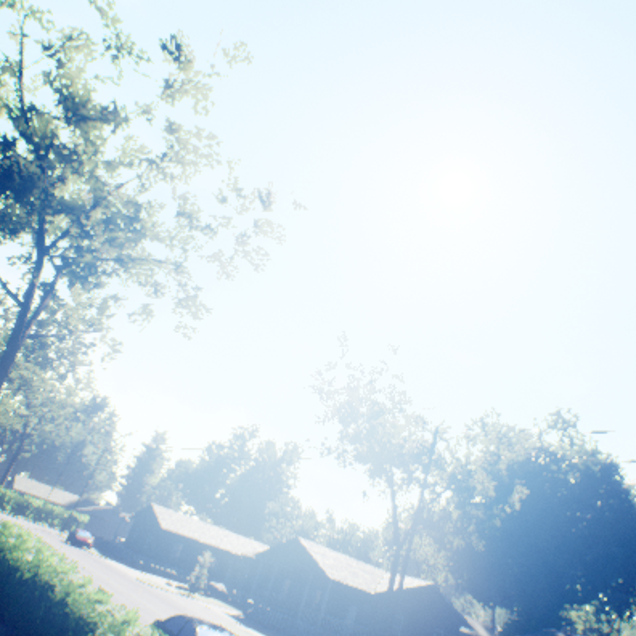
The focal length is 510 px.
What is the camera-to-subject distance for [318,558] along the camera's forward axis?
1533 inches

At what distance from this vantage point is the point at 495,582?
50.3m

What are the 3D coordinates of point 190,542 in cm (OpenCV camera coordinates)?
(-1449, 2624, 5986)

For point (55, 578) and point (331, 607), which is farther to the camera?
point (331, 607)

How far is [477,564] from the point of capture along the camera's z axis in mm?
50959

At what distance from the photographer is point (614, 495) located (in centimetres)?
5212

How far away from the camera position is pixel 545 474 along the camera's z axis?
178 ft

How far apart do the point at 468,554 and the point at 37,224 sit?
47670 mm

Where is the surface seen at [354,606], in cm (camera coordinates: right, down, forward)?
(309, 2336, 4039)

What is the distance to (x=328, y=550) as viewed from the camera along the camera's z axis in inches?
1670

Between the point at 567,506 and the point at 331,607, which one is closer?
the point at 331,607

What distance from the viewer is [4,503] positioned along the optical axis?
78335mm

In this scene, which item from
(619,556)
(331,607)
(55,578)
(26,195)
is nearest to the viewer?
(55,578)

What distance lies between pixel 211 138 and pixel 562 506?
48.1m

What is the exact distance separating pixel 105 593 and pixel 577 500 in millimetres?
50816

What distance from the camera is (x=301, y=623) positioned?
36595mm

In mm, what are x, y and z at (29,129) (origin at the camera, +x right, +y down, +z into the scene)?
(-12101, -7909, 23138)

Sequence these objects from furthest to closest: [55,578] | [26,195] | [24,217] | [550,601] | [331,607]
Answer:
[550,601] → [331,607] → [24,217] → [26,195] → [55,578]

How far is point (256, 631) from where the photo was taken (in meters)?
31.8

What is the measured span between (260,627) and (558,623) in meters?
33.7

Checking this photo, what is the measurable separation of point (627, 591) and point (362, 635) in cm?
3554

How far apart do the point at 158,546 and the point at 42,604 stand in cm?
4949

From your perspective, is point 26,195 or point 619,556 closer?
point 26,195
